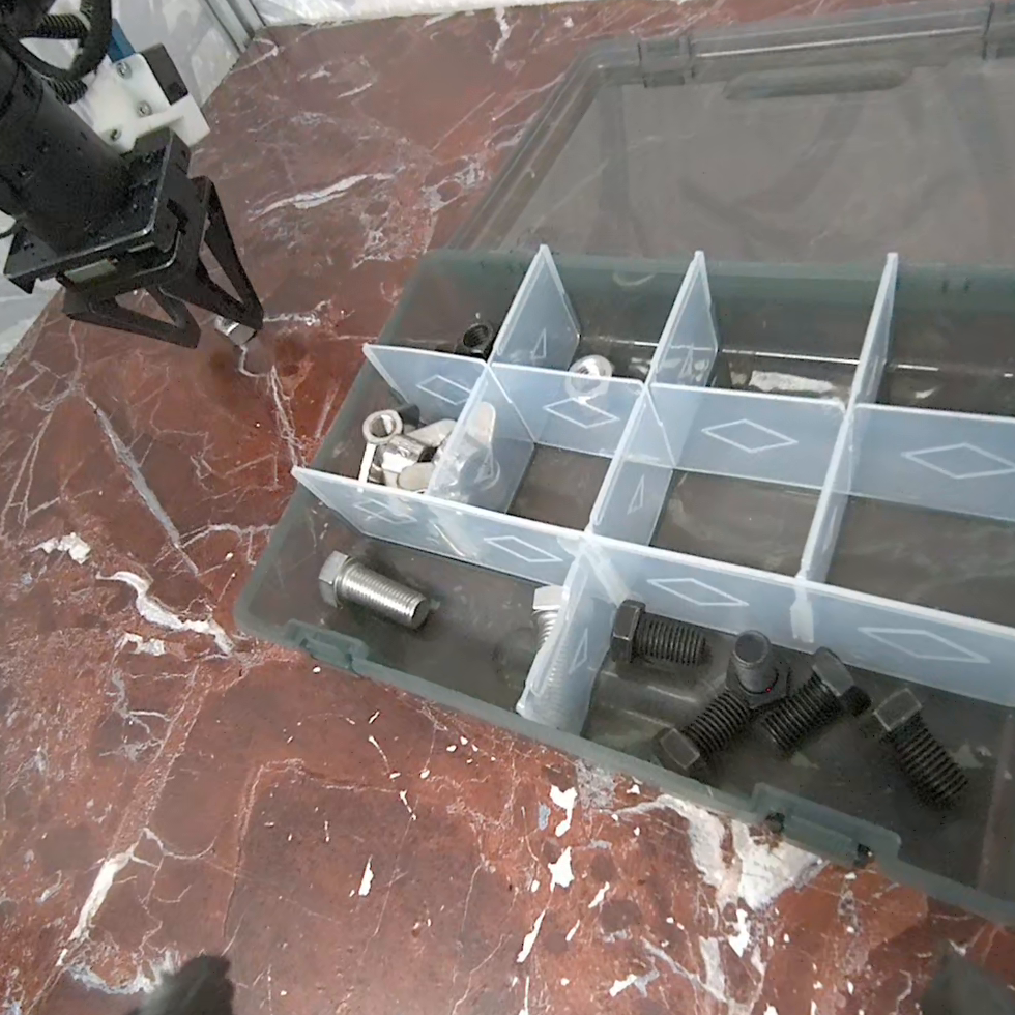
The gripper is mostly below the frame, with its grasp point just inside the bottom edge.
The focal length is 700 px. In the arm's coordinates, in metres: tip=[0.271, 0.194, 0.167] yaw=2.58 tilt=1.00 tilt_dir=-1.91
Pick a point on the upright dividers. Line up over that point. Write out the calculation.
Upright dividers: at (743, 437)
Spot straight below the gripper: (725, 987)
Gap right in the picture ≈ 0.032 m
Gap up in the picture ≈ 0.176 m
Picture right, in the arm's axes = (cos(yaw), sin(yaw)) = (cos(2.58), sin(2.58)) = (-0.846, 0.533)
Picture up, in the arm's axes = (-sin(yaw), cos(yaw)) = (-0.533, -0.846)
Move = gap right × picture right + gap up × picture up = 0.032 × (-0.846, 0.533) + 0.176 × (-0.533, -0.846) = (-0.121, -0.132) m
Target = tip + move = (0.271, 0.194) + (-0.121, -0.132) = (0.150, 0.062) m
Length of the move = √((-0.121)² + (-0.132)²) = 0.179 m
Lined up before moving (within 0.02 m)? 0.179 ≥ 0.02, so no
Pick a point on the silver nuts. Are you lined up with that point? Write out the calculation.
Silver nuts: at (400, 450)
Spot straight below the gripper: (725, 987)
Gap right in the picture ≈ -0.118 m
Gap up in the picture ≈ 0.205 m
Picture right, in the arm's axes = (cos(yaw), sin(yaw)) = (cos(2.58), sin(2.58)) = (-0.846, 0.533)
Picture up, in the arm's axes = (-sin(yaw), cos(yaw)) = (-0.533, -0.846)
Move = gap right × picture right + gap up × picture up = -0.118 × (-0.846, 0.533) + 0.205 × (-0.533, -0.846) = (-0.009, -0.236) m
Target = tip + move = (0.271, 0.194) + (-0.009, -0.236) = (0.262, -0.042) m
Length of the move = √((-0.009)² + (-0.236)²) = 0.236 m
Lined up (within 0.02 m)? 0.236 ≥ 0.02, so no
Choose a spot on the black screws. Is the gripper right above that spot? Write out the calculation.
Black screws: at (795, 707)
Spot straight below the gripper: (725, 987)
Gap right in the picture ≈ 0.035 m
Gap up in the picture ≈ 0.079 m
Picture right, in the arm's axes = (cos(yaw), sin(yaw)) = (cos(2.58), sin(2.58)) = (-0.846, 0.533)
Picture up, in the arm's axes = (-sin(yaw), cos(yaw)) = (-0.533, -0.846)
Move = gap right × picture right + gap up × picture up = 0.035 × (-0.846, 0.533) + 0.079 × (-0.533, -0.846) = (-0.072, -0.048) m
Target = tip + move = (0.271, 0.194) + (-0.072, -0.048) = (0.199, 0.146) m
Length of the move = √((-0.072)² + (-0.048)²) = 0.087 m
Lined up (within 0.02 m)? 0.087 ≥ 0.02, so no
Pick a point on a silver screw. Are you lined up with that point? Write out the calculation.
Silver screw: at (371, 595)
Spot straight below the gripper: (725, 987)
Gap right in the picture ≈ -0.138 m
Gap up in the picture ≈ 0.148 m
Picture right, in the arm's axes = (cos(yaw), sin(yaw)) = (cos(2.58), sin(2.58)) = (-0.846, 0.533)
Picture up, in the arm's axes = (-sin(yaw), cos(yaw)) = (-0.533, -0.846)
Move = gap right × picture right + gap up × picture up = -0.138 × (-0.846, 0.533) + 0.148 × (-0.533, -0.846) = (0.038, -0.199) m
Target = tip + move = (0.271, 0.194) + (0.038, -0.199) = (0.309, -0.005) m
Length of the move = √(0.038² + (-0.199)²) = 0.203 m
Lined up (within 0.02 m)? 0.203 ≥ 0.02, so no
